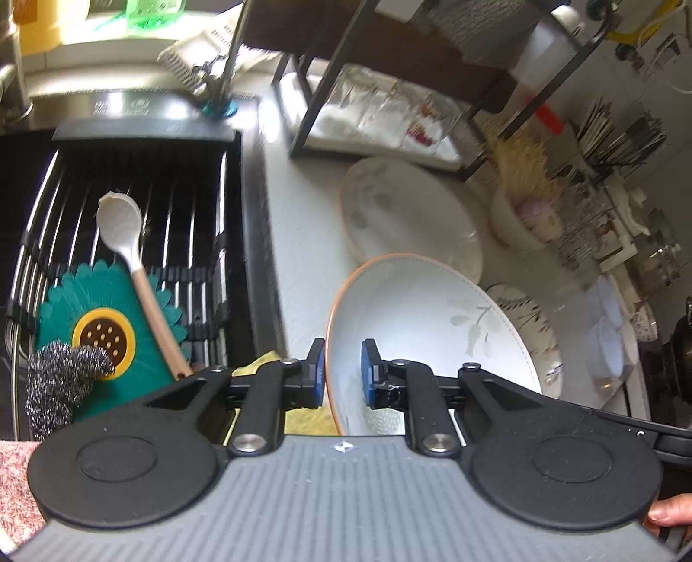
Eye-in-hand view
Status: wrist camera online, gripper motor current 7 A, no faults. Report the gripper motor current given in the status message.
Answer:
7 A
the depth at the white spoon near (126, 242), in cm? A rough figure will do. Say it as you would aloud.
Answer:
twenty-eight centimetres
what's the real distance the white spoon near (126, 242) to the yellow cloth near (303, 419)
Measure in cm. A rough figure will do. Say it as you would aloud.
Answer:
twenty-five centimetres
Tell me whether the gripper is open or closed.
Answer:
partly open, around a plate's rim
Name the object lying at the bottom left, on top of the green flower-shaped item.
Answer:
a metal scouring pad
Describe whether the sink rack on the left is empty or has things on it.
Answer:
The rack has things on it, including a spoon and a green flower-shaped item.
